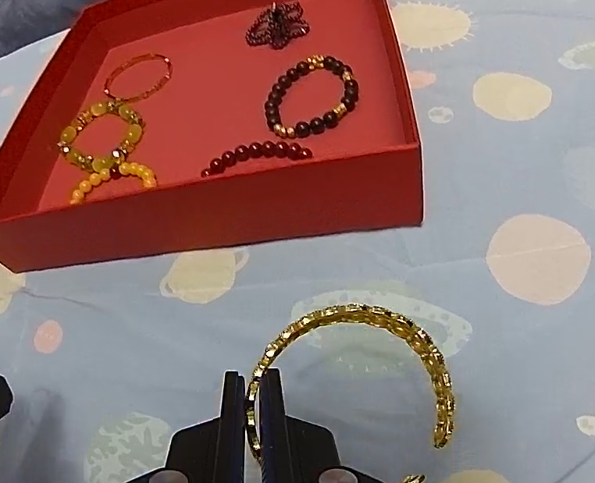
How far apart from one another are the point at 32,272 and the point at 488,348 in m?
0.247

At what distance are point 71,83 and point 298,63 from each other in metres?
0.181

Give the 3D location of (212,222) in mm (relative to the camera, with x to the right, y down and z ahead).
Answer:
(-38, -9, 216)

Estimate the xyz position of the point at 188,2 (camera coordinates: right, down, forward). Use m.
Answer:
(-0.085, -0.198, 0.357)

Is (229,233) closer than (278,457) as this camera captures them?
No

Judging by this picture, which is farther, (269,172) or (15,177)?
(15,177)

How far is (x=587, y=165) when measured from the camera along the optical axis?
0.693ft

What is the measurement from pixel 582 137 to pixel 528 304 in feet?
0.349

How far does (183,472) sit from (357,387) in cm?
11.2

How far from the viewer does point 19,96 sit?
40.0 centimetres

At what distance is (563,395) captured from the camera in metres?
0.157

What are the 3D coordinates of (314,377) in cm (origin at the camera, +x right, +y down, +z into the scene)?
(0.7, 5.3, 18.6)

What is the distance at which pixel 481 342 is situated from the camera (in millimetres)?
178

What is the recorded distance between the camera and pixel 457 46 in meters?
0.283

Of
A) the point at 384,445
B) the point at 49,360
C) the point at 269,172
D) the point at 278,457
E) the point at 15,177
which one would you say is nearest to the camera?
the point at 278,457

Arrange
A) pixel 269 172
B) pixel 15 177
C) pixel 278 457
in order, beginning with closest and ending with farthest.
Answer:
pixel 278 457 < pixel 269 172 < pixel 15 177

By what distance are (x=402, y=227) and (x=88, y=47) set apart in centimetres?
30.5

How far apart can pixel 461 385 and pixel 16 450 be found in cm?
20.7

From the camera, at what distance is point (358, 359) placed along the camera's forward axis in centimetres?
18.7

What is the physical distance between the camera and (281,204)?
20.3 centimetres

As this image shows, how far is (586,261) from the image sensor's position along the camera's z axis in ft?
0.606

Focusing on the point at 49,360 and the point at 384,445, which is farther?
the point at 49,360

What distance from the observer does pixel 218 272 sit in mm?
225
